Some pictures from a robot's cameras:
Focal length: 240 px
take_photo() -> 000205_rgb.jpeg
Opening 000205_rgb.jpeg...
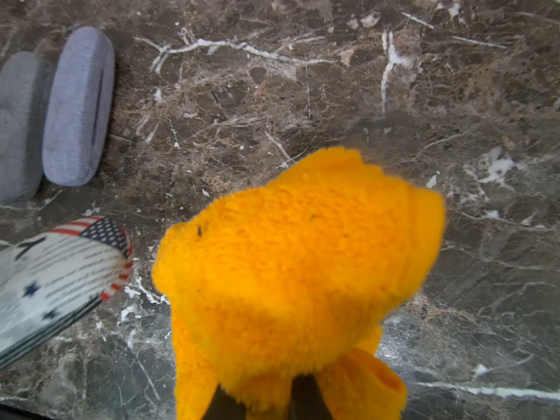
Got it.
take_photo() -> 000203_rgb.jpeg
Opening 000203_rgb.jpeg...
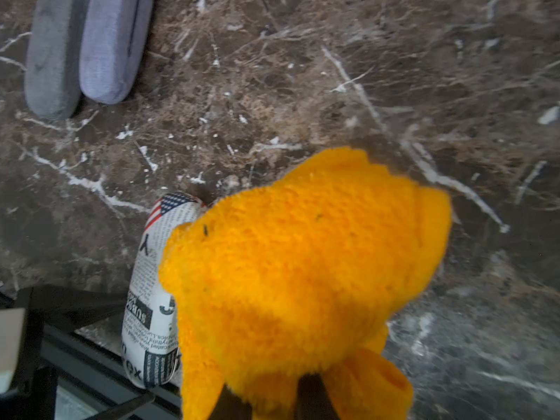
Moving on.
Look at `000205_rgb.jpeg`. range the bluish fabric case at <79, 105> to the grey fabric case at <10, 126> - 0.10 meters
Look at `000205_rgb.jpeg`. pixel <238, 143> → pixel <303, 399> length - 0.21 meters
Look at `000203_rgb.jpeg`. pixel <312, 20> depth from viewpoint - 0.19 meters
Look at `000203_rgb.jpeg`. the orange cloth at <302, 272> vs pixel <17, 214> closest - The orange cloth at <302, 272>
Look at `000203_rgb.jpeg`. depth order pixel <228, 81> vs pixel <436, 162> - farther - Pixel <228, 81>
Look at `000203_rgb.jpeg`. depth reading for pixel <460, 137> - 0.16 meters
